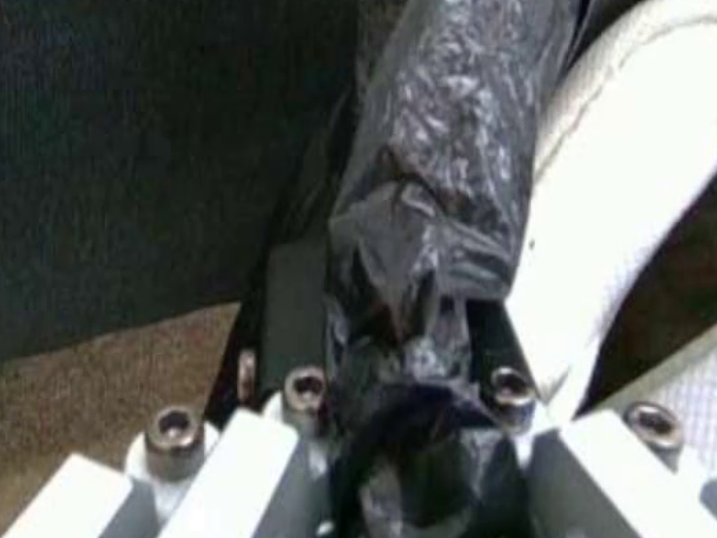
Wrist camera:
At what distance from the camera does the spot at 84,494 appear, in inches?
3.1 inches

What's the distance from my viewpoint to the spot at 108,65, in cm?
23.8 centimetres

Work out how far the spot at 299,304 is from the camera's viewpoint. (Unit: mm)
110 millimetres

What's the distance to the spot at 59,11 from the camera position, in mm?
216 millimetres

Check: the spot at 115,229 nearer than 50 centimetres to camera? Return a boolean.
True

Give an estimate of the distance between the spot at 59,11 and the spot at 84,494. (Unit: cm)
17.6 centimetres

